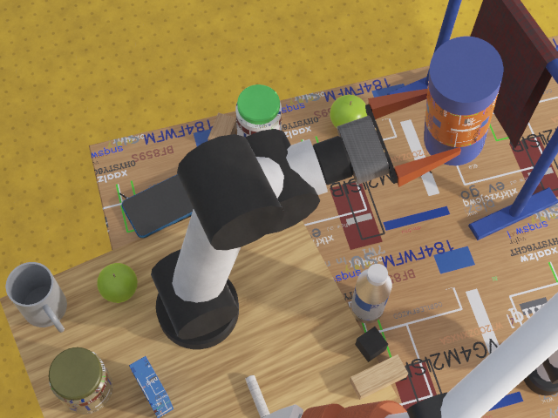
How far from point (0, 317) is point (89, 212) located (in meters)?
0.354

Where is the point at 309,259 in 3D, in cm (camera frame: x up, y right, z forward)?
(-8.5, 5.0, 152.5)

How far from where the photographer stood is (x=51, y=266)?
7.846ft

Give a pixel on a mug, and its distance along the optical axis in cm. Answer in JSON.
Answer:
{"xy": [33, 290], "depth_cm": 149.2}

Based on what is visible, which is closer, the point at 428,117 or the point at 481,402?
the point at 481,402

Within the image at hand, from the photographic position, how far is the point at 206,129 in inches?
64.09

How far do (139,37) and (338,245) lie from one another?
1379 mm

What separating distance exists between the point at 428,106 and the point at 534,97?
0.823ft

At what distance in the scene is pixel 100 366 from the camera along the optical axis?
4.414ft

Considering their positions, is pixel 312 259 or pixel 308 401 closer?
pixel 308 401

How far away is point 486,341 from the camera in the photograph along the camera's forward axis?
147.3 centimetres

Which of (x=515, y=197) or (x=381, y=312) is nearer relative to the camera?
(x=381, y=312)

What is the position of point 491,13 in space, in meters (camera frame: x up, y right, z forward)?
(0.283, 0.307, 1.329)

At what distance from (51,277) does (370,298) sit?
48.3cm

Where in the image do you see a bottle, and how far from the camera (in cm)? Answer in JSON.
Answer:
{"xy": [370, 293], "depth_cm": 137.1}

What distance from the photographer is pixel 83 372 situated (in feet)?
4.394

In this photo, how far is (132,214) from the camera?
154.6 cm

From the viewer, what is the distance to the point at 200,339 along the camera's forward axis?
4.690 feet

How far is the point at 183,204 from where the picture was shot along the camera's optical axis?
155.5 centimetres
